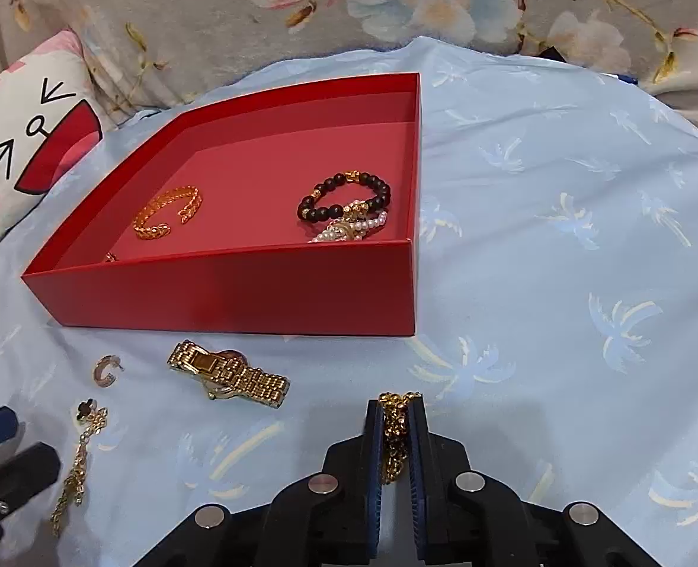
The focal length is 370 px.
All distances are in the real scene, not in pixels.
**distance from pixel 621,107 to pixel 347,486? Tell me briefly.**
I'd say 431 millimetres.

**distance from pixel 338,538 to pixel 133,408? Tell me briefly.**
I'd say 132 millimetres.

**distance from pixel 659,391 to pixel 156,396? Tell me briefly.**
I'd say 220 millimetres.

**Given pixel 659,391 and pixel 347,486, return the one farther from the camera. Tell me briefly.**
Pixel 659,391 is further.

